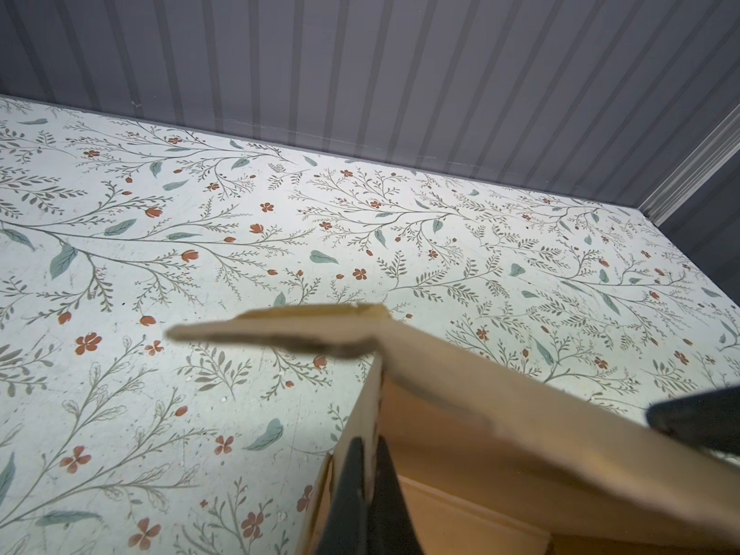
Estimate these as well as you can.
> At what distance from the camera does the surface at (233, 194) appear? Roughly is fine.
38 centimetres
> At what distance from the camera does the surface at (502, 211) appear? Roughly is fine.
51 centimetres
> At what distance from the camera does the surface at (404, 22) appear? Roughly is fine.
42 centimetres
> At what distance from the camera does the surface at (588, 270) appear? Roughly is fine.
45 centimetres
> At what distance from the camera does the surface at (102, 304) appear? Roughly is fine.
25 centimetres
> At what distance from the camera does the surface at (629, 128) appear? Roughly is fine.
56 centimetres
